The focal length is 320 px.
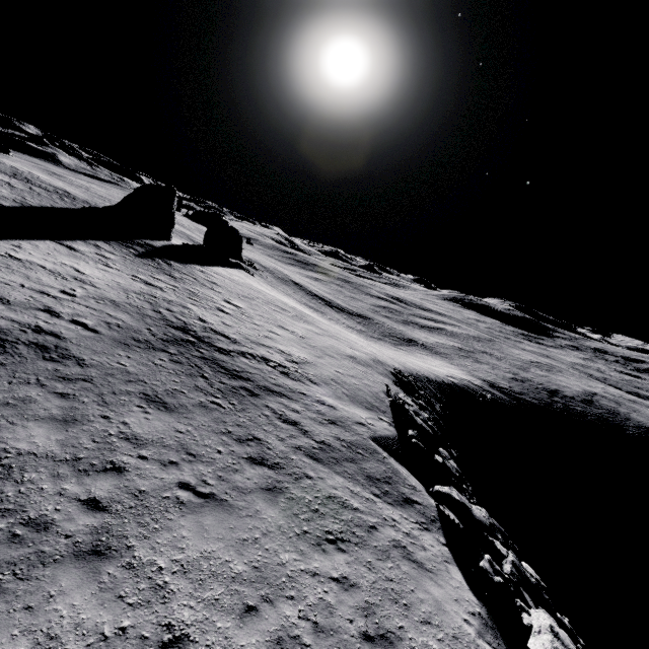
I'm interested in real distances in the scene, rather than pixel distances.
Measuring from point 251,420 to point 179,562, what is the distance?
5635 millimetres

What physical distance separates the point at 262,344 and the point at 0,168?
3937cm

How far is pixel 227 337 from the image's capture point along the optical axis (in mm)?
18562

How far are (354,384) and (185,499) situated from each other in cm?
1297

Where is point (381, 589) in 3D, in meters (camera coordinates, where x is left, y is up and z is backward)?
(-1.33, -6.15, -7.52)

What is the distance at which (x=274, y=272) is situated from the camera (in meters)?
76.2

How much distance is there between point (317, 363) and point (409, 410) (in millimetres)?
6152

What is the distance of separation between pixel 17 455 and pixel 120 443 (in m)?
2.02

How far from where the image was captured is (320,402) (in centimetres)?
1558

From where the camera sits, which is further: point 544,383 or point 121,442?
point 544,383

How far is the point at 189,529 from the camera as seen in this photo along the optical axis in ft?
23.7

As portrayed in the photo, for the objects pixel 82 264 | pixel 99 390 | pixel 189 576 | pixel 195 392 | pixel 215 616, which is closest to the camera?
pixel 215 616

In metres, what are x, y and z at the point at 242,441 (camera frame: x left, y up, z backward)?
(2.68, -3.85, -10.66)

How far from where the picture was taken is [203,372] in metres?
13.9

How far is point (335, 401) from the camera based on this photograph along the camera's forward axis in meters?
16.6

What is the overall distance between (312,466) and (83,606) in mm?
6517

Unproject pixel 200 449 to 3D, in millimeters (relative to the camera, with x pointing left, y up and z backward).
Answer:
(3682, -3712, -9617)

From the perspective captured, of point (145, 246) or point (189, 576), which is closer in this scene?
point (189, 576)

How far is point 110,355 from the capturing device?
12.3m

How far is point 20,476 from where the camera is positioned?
692 cm

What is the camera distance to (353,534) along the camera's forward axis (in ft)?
28.6

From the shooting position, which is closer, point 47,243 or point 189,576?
point 189,576

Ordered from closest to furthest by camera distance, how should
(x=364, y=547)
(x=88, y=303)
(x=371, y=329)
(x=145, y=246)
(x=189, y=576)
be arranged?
(x=189, y=576) < (x=364, y=547) < (x=88, y=303) < (x=145, y=246) < (x=371, y=329)
